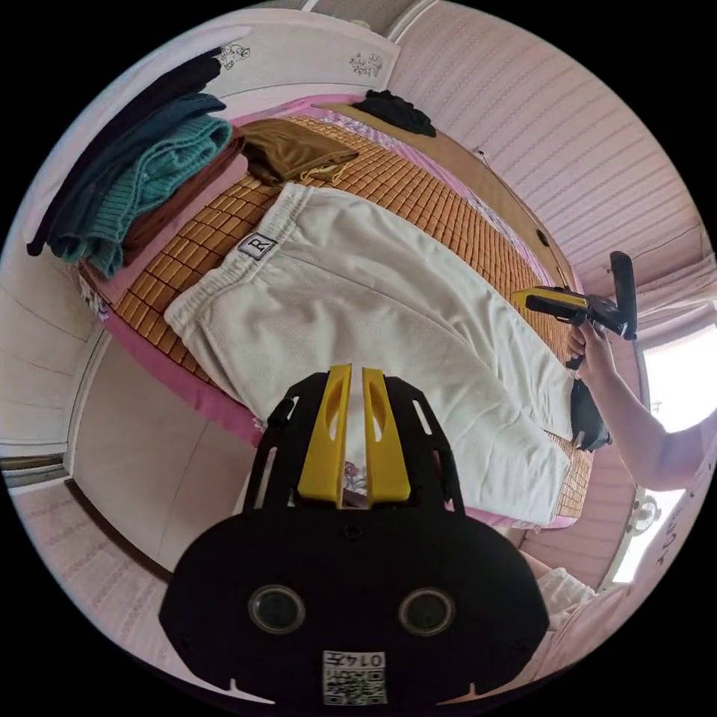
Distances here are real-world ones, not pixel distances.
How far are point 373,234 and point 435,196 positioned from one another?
14.77 inches

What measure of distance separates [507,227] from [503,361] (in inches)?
27.29

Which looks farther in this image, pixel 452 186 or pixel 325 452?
pixel 452 186

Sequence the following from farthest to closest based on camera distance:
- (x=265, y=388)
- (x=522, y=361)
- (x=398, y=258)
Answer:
(x=522, y=361) → (x=398, y=258) → (x=265, y=388)

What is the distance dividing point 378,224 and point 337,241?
7.8 cm

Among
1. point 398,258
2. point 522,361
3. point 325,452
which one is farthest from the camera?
point 522,361

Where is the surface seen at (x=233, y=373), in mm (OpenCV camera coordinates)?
(-130, 7, 193)

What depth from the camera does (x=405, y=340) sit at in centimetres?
25.3

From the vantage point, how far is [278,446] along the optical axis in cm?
7.3

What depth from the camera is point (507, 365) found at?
1.294ft

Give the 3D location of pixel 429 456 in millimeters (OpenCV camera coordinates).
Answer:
(25, 33, 71)

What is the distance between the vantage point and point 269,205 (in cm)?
27.0

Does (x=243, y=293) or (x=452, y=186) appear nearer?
(x=243, y=293)

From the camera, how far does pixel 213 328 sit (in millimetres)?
190

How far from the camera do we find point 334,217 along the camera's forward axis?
0.267 meters

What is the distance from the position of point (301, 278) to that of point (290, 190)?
181 millimetres

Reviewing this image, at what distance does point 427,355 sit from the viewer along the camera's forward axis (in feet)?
0.861

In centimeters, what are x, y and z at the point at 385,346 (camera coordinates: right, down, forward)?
(3.0, -2.4, 24.9)

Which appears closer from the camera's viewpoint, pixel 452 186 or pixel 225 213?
pixel 225 213

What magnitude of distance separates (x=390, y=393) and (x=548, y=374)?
0.670 metres

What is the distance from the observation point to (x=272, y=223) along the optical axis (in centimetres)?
24.2

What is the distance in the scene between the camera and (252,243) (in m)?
0.223

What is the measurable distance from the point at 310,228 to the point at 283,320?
0.153 m
